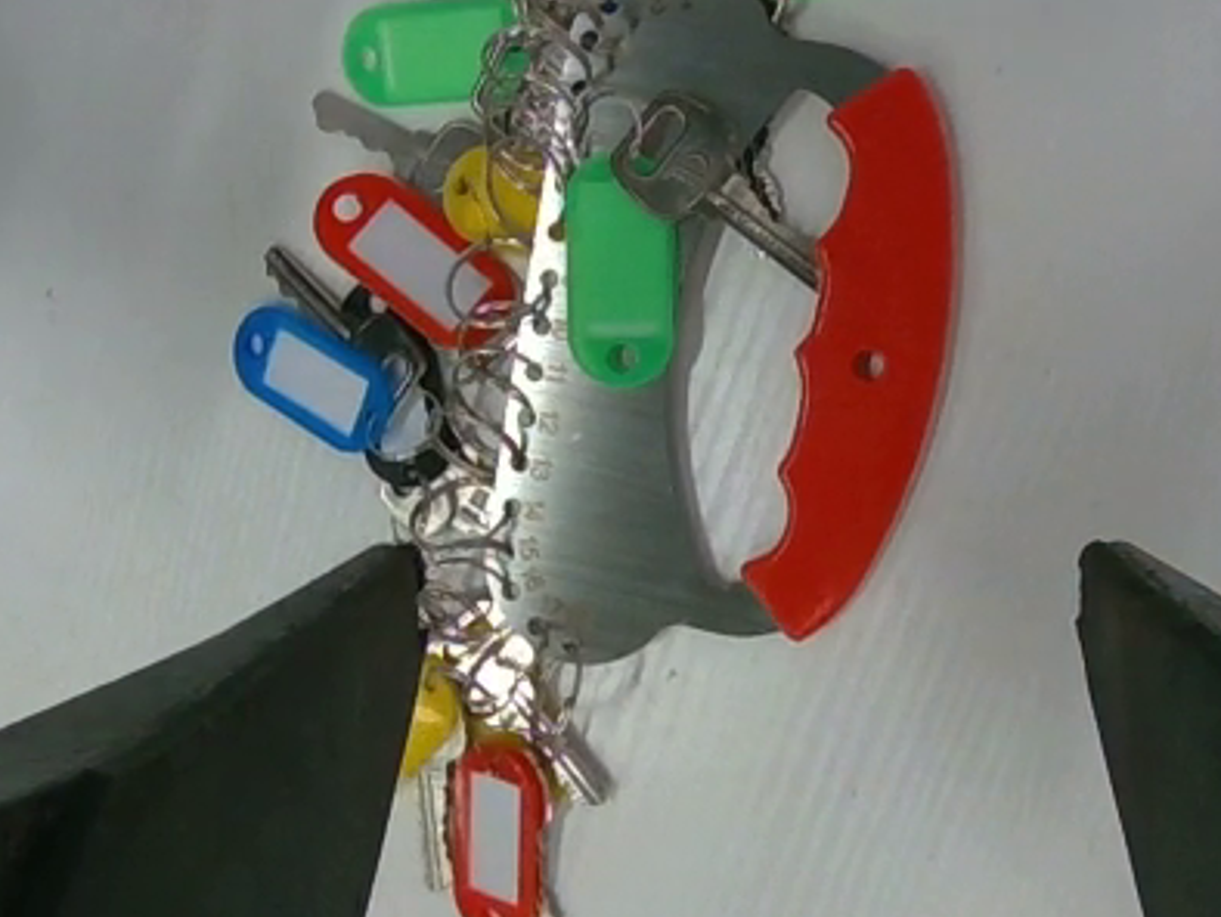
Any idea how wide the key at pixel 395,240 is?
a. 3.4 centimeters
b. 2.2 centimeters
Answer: b.
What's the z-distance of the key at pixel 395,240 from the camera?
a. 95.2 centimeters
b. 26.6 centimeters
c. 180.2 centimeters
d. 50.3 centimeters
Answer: b.
